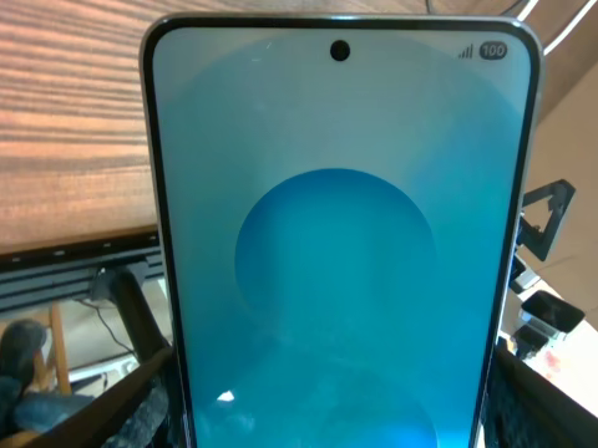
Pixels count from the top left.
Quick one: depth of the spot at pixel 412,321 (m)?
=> 0.084m
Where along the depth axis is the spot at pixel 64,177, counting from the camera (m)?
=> 0.303m
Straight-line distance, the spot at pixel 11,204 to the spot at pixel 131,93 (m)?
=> 0.117m
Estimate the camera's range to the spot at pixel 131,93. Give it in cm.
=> 27.9cm
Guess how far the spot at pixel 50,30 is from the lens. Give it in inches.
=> 8.9in
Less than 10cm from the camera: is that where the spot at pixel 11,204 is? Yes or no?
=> No
